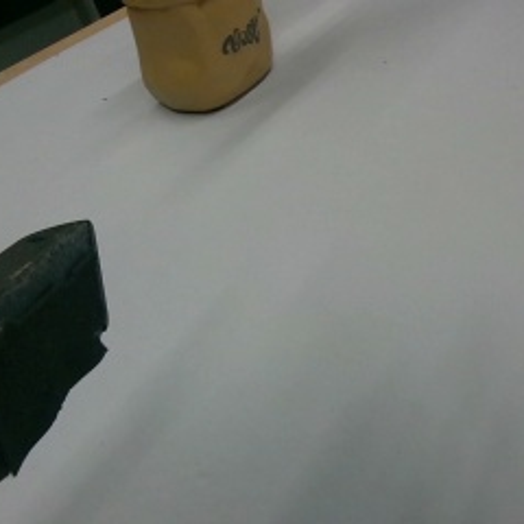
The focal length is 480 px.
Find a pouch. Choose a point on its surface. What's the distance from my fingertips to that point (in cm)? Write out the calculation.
Where the fingertips would meet: pixel (332, 270), depth ≈ 11.2 cm
Pouch: pixel (199, 51), depth ≈ 25.7 cm
Ahead = object depth - fingertip depth = 25.7 - 11.2 = 14.5 cm
Right of the fingertips ≈ -5.9 cm
Down from the fingertips ≈ -11.7 cm
Total distance = sqrt(ahead^2 + right^2 + down^2) = sqrt(14.5^2 + (-5.9)^2 + (-11.7)^2) = 19.5 cm
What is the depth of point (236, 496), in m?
0.130
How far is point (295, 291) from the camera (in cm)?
17.7
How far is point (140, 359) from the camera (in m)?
0.168
